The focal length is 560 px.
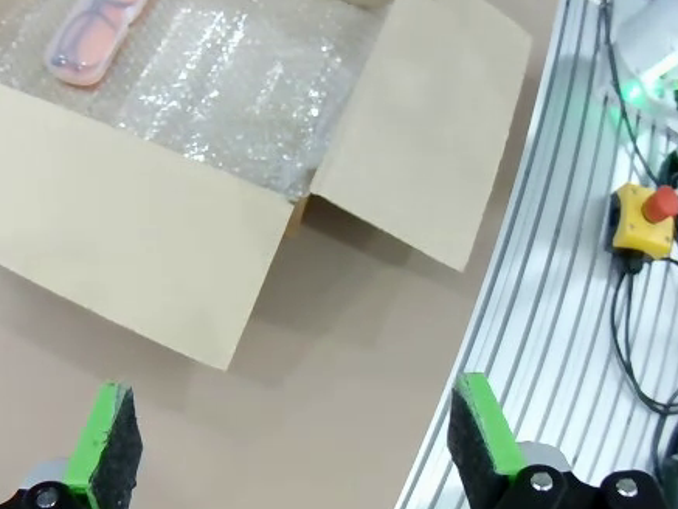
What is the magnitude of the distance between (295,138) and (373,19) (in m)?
0.158

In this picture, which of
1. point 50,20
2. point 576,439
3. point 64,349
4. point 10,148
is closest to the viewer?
point 10,148

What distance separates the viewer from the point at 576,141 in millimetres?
706

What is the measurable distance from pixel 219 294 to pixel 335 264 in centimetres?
12.1

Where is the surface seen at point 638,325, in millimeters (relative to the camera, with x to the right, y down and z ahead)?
(388, 92, 653)

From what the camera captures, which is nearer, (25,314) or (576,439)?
(25,314)

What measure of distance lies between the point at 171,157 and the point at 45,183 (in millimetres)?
99

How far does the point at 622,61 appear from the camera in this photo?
0.741 meters

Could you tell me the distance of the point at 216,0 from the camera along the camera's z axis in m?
0.505

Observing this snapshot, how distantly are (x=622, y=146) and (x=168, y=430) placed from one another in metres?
0.681

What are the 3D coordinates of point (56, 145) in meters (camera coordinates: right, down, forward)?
(-0.201, -0.078, 0.362)

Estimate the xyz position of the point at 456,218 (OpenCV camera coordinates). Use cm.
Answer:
(8.5, -2.6, 39.7)

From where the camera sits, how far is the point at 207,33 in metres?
0.494

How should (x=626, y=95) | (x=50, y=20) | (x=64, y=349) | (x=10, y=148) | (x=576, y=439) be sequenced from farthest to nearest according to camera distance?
(x=626, y=95) > (x=576, y=439) > (x=50, y=20) > (x=64, y=349) > (x=10, y=148)

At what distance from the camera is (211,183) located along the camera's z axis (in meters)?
0.365

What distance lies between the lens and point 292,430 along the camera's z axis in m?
0.424

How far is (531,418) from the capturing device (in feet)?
1.980

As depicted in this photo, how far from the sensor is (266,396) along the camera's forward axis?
16.86 inches

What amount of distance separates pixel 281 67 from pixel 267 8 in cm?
7.1

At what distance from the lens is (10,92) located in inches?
14.13

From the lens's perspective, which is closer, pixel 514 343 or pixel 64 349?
pixel 64 349

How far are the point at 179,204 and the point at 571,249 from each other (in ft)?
1.641

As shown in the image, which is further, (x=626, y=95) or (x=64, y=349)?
(x=626, y=95)
